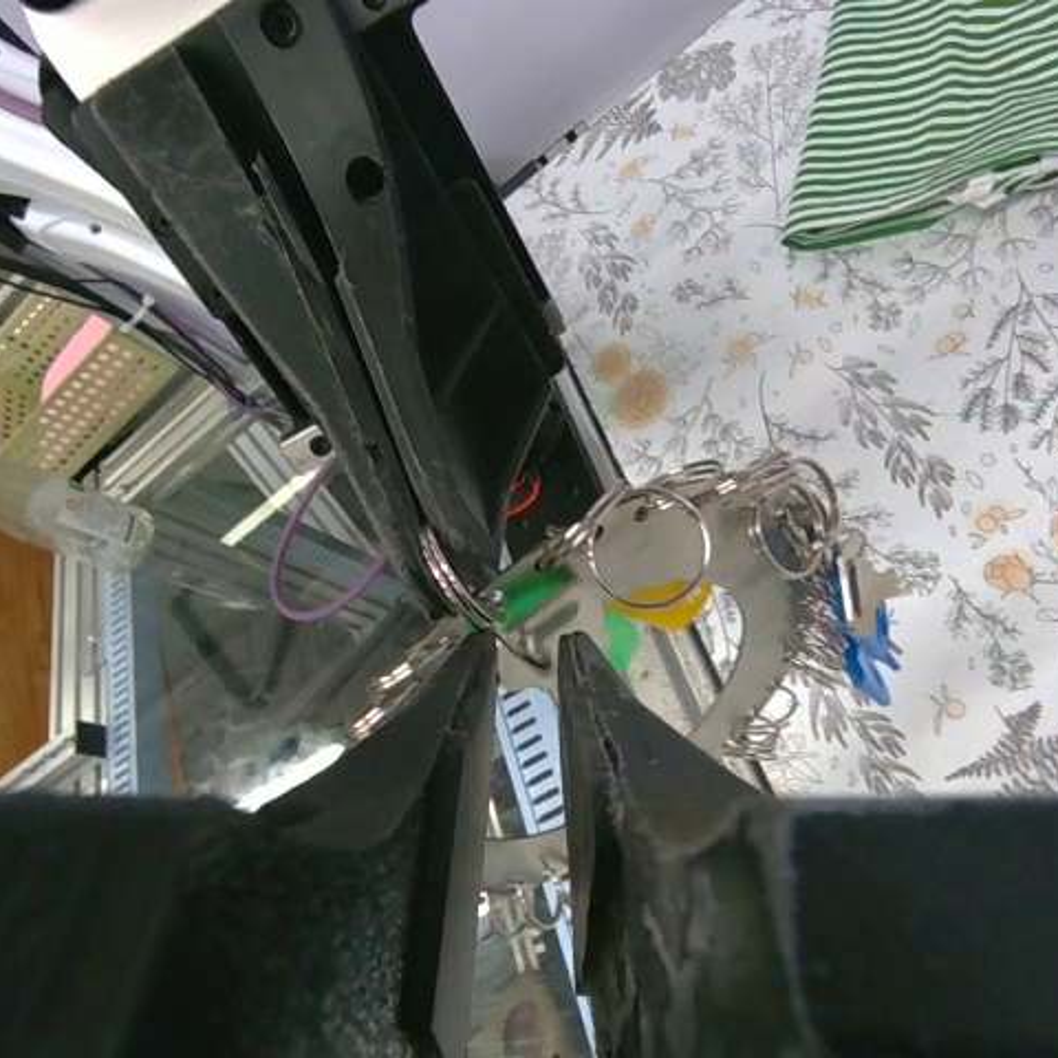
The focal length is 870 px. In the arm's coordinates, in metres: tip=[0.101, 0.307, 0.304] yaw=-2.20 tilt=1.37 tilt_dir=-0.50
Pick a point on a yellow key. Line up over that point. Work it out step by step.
Yellow key: at (673, 618)
Spot straight below the gripper: (917, 835)
Offset right in the image ≈ 0.014 m (measured in the arm's xy plane; from this camera angle, the point appears left of the landing spot)
Offset up in the image ≈ 0.011 m
Image right, in the arm's axes = (cos(yaw), sin(yaw)) = (cos(-2.20), sin(-2.20)) = (-0.589, -0.808)
Image up, in the arm's axes = (-sin(yaw), cos(yaw)) = (0.808, -0.589)
Move = offset right × image right + offset up × image up = 0.014 × (-0.589, -0.808) + 0.011 × (0.808, -0.589) = (0.001, -0.018) m
Goal = tip + move = (0.101, 0.307) + (0.001, -0.018) = (0.102, 0.289) m
Distance to move = √(0.001² + (-0.018)²) = 0.018 m
Lined up already (within 0.02 m)? 0.018 < 0.02, so yes
